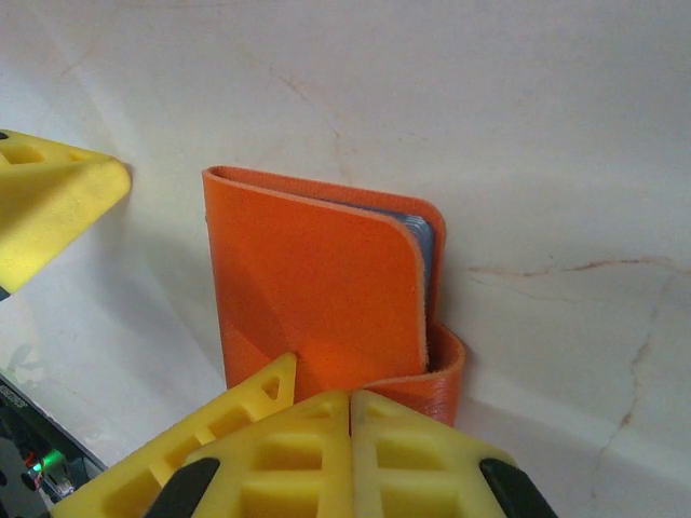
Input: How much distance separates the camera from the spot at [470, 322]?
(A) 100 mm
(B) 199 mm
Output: A
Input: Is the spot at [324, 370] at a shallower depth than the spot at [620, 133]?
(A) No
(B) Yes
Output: A
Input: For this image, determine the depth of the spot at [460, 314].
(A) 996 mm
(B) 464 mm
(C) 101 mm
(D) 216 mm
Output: C
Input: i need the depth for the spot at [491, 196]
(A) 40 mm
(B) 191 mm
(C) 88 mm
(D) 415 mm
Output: C
